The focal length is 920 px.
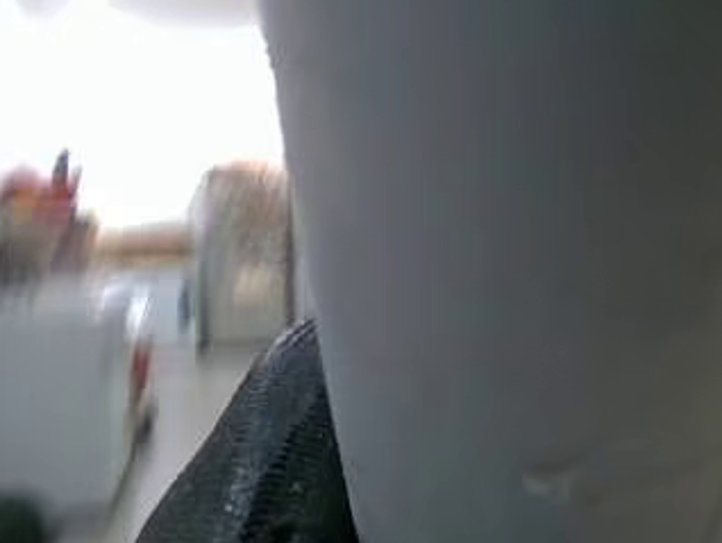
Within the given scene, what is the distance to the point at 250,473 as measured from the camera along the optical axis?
7.0 cm

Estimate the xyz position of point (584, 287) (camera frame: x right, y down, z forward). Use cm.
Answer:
(1.8, 0.1, 7.3)

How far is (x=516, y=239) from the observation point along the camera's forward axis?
0.07 metres

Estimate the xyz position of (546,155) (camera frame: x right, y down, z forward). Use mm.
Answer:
(14, -9, 68)

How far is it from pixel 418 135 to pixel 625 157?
16 millimetres

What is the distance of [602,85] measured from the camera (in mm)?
64

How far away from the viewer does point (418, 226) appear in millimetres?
77

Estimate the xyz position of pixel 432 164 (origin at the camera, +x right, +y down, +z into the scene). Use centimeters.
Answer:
(0.6, -0.8, 7.3)

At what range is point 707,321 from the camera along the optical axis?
0.245 ft

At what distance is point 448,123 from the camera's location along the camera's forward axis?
0.231 ft

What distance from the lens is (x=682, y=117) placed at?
0.06 metres

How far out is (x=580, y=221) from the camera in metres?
0.07

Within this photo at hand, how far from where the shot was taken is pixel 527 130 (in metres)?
0.07

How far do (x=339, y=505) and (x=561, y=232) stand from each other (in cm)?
2.6
